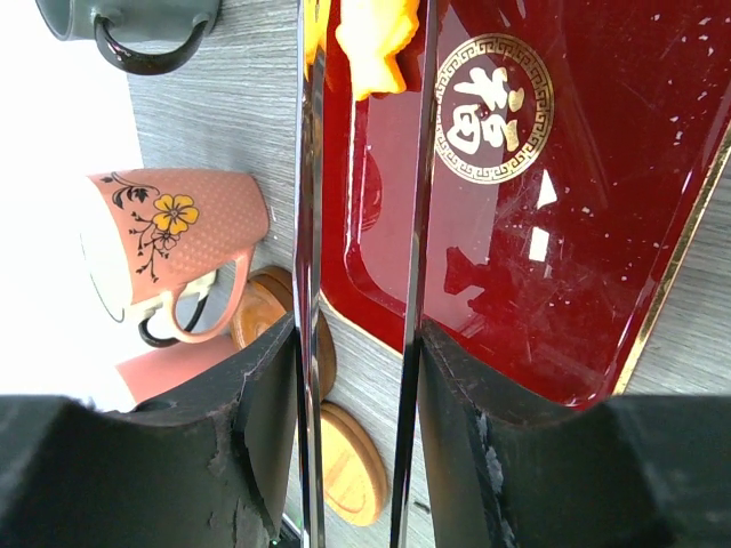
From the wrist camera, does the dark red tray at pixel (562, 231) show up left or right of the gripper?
Right.
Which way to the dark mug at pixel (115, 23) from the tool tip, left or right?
Left.
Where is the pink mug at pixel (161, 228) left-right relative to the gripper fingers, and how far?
11.5cm to the left.
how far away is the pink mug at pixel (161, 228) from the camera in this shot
25.3cm.
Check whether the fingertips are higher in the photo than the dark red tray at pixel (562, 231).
No.
